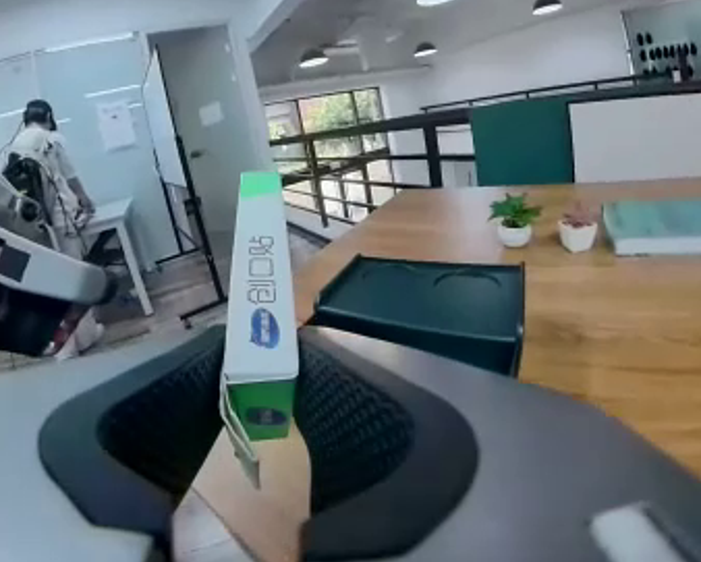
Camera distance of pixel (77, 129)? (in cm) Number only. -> 189.3
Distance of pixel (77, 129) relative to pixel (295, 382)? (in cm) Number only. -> 325.5
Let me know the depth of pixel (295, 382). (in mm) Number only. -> 102
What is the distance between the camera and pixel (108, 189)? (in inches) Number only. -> 88.6
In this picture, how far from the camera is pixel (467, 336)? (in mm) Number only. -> 342
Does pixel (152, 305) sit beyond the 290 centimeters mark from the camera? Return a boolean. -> False
